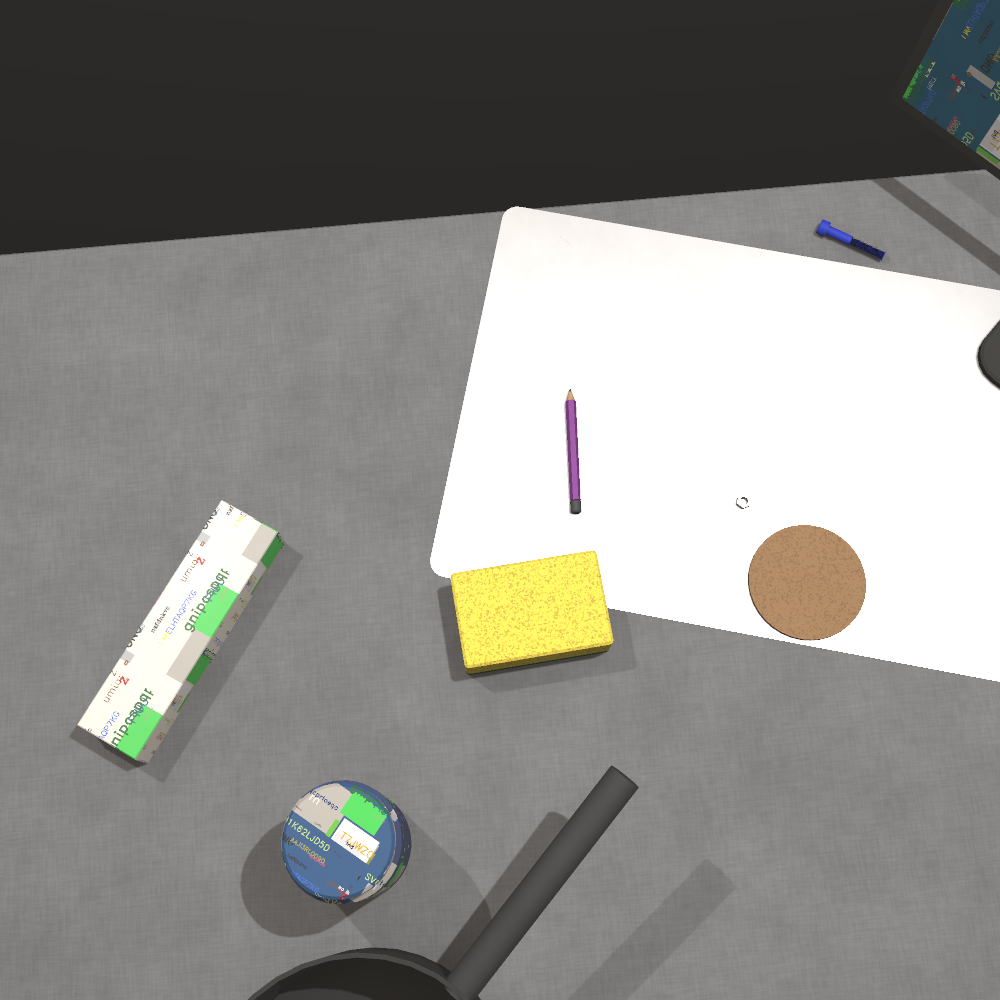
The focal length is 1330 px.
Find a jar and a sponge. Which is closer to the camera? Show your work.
Jar: at (345, 842), depth ≈ 83.8 cm
Sponge: at (531, 612), depth ≈ 96.6 cm
Comparison: 83.8 < 96.6
Closer to the camera: jar
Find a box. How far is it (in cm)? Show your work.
Location: (182, 633)
Opposite edges: (111, 745), (253, 518)
Apparent span = √((253 − 111)² + (745 − 518)²) = 268 px
Real span ≈ 19.0 cm
Depth = focal length × real span / apparent span = 1330 × 19.0 / 268 = 94.3 cm
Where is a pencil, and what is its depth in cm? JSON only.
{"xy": [573, 454], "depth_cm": 103.1}
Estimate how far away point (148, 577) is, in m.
1.012
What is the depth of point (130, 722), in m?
0.947
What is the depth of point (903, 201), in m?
1.099
